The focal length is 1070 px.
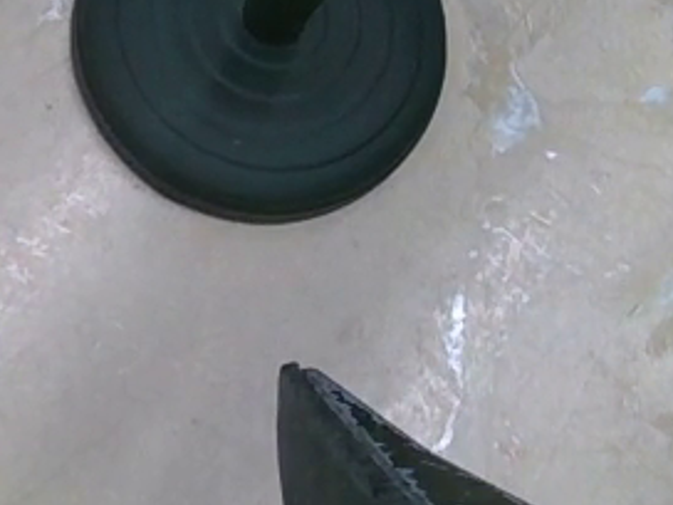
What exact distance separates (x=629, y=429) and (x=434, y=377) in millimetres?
59

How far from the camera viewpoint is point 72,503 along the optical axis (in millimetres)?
279

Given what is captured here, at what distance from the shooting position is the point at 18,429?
0.28 m

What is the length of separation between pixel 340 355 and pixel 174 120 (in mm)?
81

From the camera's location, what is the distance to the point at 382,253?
1.048ft

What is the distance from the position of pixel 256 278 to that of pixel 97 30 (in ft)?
0.28

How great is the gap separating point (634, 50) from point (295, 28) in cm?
11.7

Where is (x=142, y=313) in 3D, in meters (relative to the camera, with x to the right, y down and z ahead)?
(-0.055, 0.017, 0.295)

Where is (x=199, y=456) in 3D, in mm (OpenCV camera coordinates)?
(-38, 56, 292)

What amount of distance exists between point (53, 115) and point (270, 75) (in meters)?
0.06

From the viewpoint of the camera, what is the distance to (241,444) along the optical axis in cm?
29.6

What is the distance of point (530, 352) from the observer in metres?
0.33

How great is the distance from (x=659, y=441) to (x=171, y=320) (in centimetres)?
14.5

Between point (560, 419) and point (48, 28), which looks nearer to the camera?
point (48, 28)

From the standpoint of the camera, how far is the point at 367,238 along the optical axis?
1.047 ft

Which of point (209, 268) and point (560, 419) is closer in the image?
point (209, 268)

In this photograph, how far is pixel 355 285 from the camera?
315 millimetres

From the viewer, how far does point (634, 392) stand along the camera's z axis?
1.097 feet

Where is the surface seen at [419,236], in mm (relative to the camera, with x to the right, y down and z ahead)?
(22, -5, 324)

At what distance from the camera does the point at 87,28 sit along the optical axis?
29.8 cm
